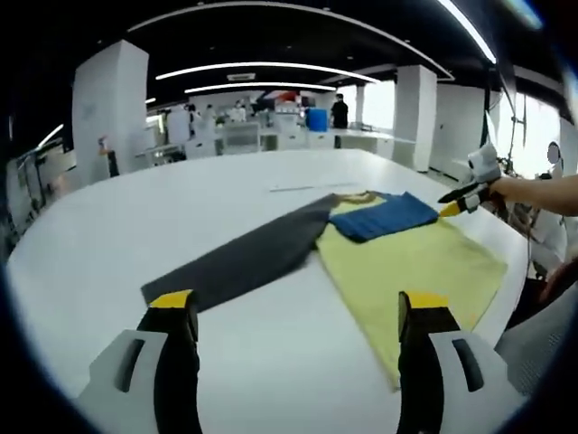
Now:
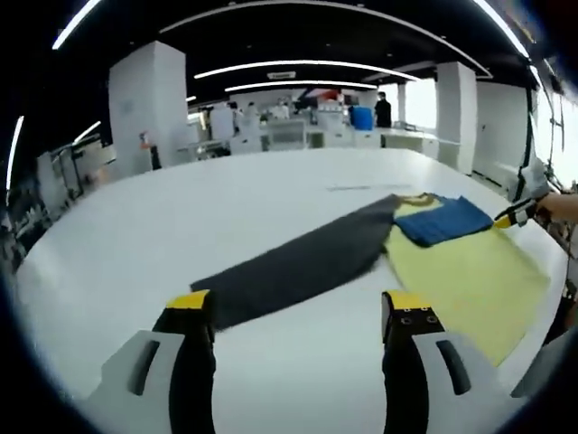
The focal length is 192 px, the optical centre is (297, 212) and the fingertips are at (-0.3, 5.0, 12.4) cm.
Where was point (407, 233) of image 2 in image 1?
[342, 230]
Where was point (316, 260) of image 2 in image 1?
[251, 259]
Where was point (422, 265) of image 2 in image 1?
[357, 260]
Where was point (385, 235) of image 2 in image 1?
[318, 233]
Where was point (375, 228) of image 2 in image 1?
[308, 226]
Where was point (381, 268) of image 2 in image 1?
[312, 264]
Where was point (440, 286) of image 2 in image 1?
[378, 279]
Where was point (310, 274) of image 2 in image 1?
[244, 271]
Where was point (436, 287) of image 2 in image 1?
[374, 281]
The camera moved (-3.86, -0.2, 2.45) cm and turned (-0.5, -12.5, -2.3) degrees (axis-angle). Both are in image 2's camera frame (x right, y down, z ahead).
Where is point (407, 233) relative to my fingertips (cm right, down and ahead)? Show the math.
Same point in image 1: (342, 230)
Lens distortion: too large to triangulate
Depth ≈ 29.8 cm
Right of the camera ≈ 19.5 cm
Down from the camera ≈ 3.8 cm
Offset = (right, down, depth) − fingertips = (19.5, 3.8, 29.8) − (-0.3, 5.0, 12.4) = (19.8, -1.2, 17.4) cm
Between the fingers? no
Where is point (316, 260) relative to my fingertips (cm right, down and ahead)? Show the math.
Same point in image 1: (251, 259)
Lens distortion: too large to triangulate
Depth ≈ 26.9 cm
Right of the camera ≈ 2.7 cm
Down from the camera ≈ 7.0 cm
Offset = (right, down, depth) − fingertips = (2.7, 7.0, 26.9) − (-0.3, 5.0, 12.4) = (3.0, 2.0, 14.5) cm
Between the fingers? no
